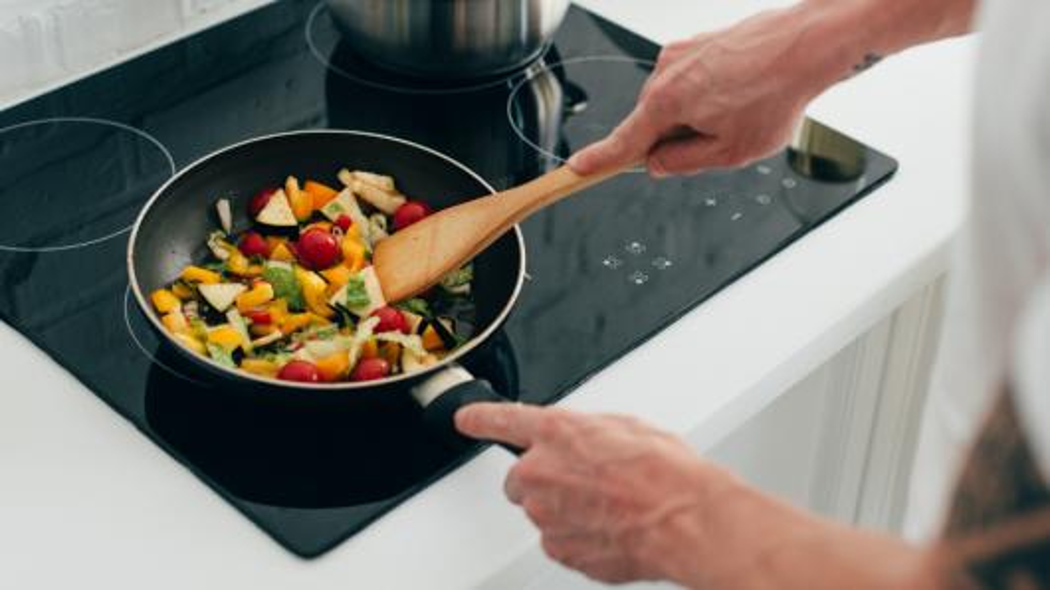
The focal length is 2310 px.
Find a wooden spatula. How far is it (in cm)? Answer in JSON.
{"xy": [466, 232], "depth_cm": 149.3}
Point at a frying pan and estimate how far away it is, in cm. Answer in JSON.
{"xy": [321, 159], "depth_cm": 159.6}
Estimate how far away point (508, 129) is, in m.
1.719
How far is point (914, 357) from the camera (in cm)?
173.8
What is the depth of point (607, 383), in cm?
148.3
